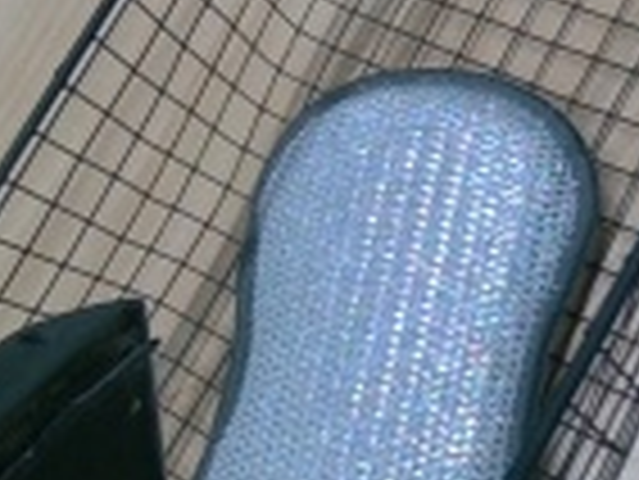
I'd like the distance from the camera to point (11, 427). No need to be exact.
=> Around 74 mm
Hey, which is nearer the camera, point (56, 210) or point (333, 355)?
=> Point (333, 355)
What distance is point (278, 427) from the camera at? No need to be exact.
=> Around 247 mm
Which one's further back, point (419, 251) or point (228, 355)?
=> Point (228, 355)
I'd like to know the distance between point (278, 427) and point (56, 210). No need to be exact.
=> Around 127 mm
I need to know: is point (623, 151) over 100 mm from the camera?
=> Yes
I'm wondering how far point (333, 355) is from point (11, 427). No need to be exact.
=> Around 176 mm
